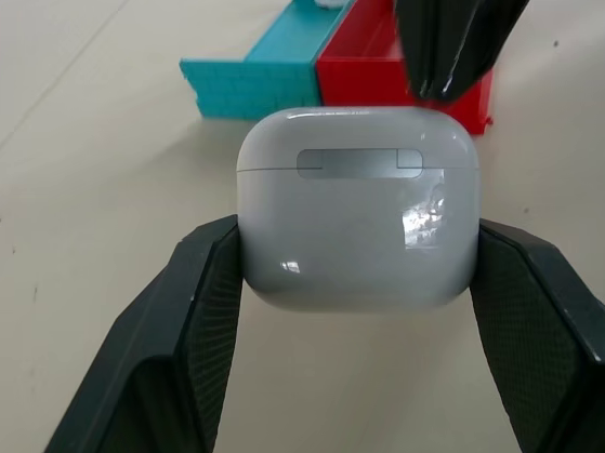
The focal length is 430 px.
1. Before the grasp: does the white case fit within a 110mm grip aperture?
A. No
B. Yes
B.
